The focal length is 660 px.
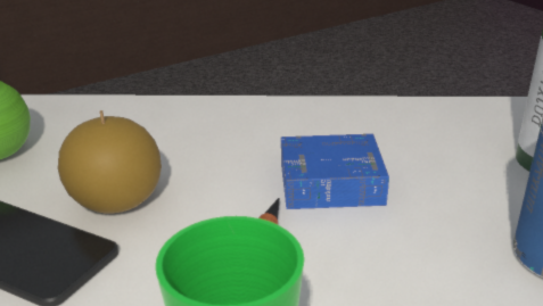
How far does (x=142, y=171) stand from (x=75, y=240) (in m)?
0.070

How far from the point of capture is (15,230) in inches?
19.44

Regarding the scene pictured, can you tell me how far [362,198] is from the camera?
523 millimetres

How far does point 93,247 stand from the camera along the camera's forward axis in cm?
47.4

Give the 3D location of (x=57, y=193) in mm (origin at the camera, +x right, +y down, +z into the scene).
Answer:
(-177, 34, 551)

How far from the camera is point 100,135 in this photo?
1.608ft

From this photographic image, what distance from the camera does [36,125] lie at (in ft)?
2.160

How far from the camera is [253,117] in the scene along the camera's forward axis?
2.188ft

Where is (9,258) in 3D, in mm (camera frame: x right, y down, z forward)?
(-184, 74, 465)

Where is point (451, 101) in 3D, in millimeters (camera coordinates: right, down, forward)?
(189, -54, 693)

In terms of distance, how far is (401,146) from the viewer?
2.010ft

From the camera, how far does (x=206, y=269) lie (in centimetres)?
33.3

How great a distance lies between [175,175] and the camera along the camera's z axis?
0.573 metres
